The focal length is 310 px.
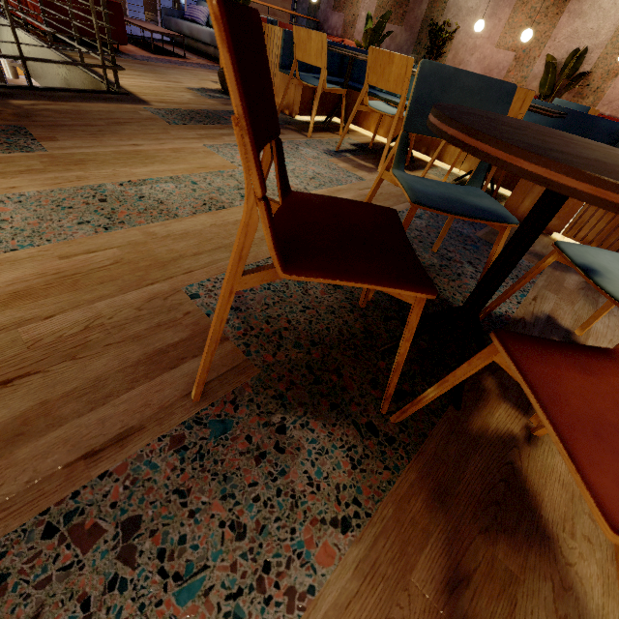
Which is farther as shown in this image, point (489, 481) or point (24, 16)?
point (24, 16)

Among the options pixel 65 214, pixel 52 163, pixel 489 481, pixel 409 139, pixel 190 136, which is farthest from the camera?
pixel 409 139

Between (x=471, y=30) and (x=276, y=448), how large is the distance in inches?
396

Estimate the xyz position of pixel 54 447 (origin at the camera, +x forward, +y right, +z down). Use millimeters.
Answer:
(736, -606, 328)

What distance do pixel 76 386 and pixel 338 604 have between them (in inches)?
32.7

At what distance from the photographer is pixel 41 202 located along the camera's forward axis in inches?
57.3

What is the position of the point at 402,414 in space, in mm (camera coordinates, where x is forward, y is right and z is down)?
(924, 279, 313)

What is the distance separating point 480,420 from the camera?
1.05m

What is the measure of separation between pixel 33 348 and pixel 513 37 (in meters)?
9.88

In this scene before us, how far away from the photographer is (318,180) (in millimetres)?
2434

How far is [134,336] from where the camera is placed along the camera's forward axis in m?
1.01

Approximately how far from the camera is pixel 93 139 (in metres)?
2.12

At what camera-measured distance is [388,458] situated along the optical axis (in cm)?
88

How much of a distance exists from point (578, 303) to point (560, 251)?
3.24ft

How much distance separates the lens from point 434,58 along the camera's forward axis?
7617 millimetres

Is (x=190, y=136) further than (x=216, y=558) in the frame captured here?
Yes

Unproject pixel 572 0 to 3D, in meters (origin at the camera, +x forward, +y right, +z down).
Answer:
(5.98, 5.08, -5.98)

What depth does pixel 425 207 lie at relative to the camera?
1157 millimetres

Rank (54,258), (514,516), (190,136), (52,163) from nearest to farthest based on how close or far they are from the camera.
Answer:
(514,516)
(54,258)
(52,163)
(190,136)

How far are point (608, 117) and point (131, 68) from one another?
338 inches

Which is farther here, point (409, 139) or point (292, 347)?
point (409, 139)

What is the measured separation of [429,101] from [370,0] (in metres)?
10.2

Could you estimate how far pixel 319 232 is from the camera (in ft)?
2.72
